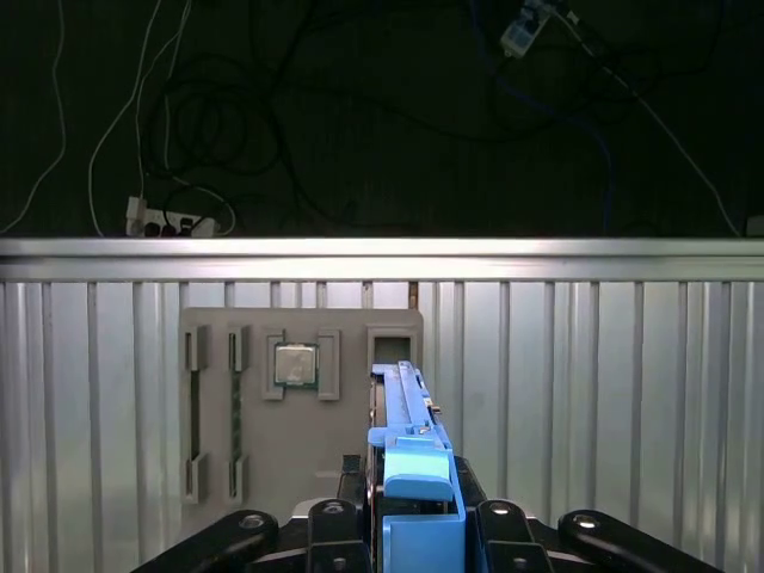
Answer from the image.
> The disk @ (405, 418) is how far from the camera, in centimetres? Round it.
Approximately 17 centimetres.
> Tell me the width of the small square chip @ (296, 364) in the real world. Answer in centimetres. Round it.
About 3 centimetres.
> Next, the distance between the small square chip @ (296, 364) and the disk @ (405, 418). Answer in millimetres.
Roughly 235 millimetres.
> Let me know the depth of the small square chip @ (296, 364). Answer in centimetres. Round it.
The depth is 39 centimetres.
